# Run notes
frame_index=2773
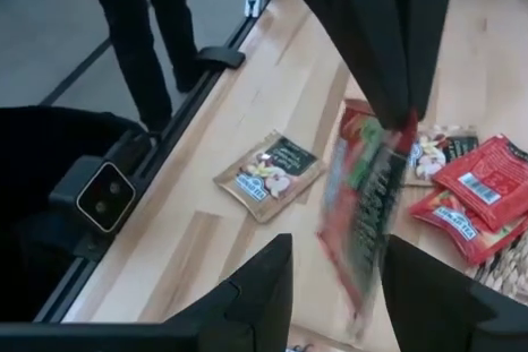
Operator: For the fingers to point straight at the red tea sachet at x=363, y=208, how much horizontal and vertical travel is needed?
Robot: Needs 0.8 centimeters right and 1.1 centimeters up to point at the red tea sachet at x=363, y=208.
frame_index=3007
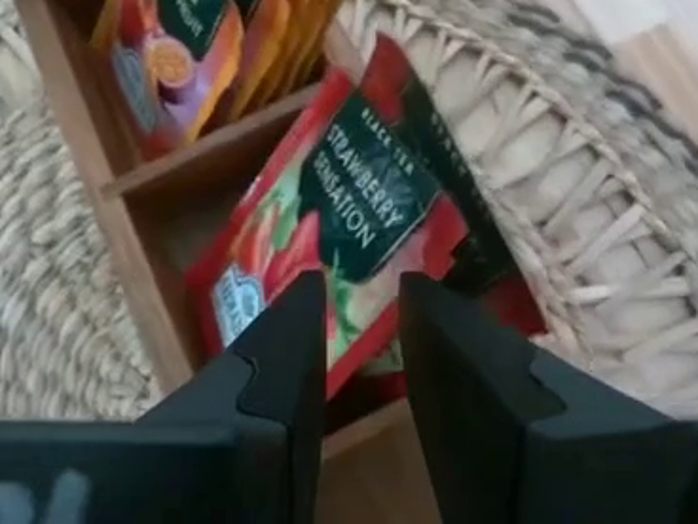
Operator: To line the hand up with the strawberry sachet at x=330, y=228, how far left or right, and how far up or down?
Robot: Move 0.5 centimeters left and 0.3 centimeters up to align with the strawberry sachet at x=330, y=228.
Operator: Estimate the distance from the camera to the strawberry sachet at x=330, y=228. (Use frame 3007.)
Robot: Roughly 12.7 centimeters from the viewpoint.
